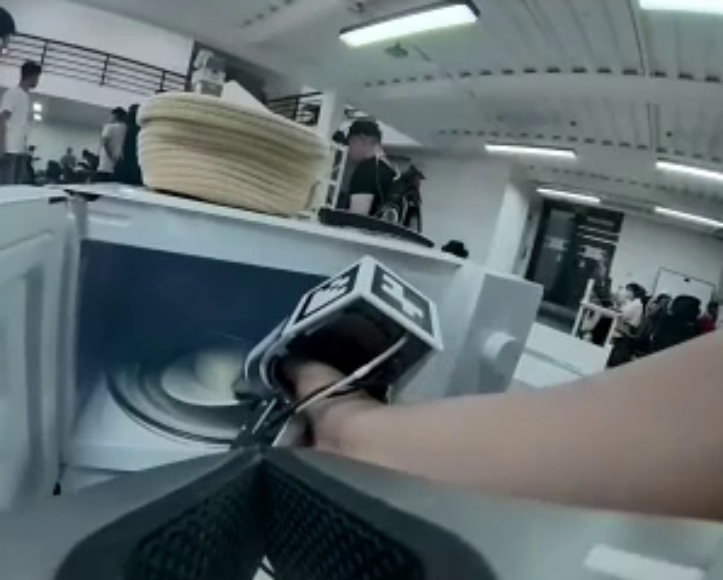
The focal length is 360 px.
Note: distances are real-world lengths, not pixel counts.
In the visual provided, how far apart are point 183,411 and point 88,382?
4.17 inches

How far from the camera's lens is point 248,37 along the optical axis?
120.85 inches

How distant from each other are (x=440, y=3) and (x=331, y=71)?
2.283 metres

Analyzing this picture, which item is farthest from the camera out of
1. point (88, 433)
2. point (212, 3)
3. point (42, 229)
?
point (212, 3)

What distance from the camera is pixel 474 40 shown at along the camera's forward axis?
2.868m

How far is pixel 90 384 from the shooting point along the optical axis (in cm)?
30.2

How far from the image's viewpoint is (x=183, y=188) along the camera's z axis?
30.6 centimetres

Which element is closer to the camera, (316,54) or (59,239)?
(59,239)

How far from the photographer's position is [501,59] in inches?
122.90

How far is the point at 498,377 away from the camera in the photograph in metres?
0.370

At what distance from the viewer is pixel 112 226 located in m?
0.208

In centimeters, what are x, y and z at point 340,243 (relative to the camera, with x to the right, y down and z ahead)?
(-1.5, -3.6, 28.8)

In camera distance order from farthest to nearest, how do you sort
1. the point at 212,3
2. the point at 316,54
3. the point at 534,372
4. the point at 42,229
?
1. the point at 316,54
2. the point at 212,3
3. the point at 534,372
4. the point at 42,229

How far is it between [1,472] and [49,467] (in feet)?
0.311

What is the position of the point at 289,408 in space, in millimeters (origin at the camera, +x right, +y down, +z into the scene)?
(-41, 73, 214)

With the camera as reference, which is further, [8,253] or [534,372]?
[534,372]

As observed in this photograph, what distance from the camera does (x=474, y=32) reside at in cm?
275.3

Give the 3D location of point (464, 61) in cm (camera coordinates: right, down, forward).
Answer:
(109.8, -219.6, 331.2)

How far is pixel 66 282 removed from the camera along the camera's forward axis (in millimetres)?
198

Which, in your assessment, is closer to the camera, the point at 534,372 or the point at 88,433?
the point at 88,433

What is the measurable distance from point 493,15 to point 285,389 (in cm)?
327.9

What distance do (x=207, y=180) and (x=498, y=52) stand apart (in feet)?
12.032

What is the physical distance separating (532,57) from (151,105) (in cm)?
371.4
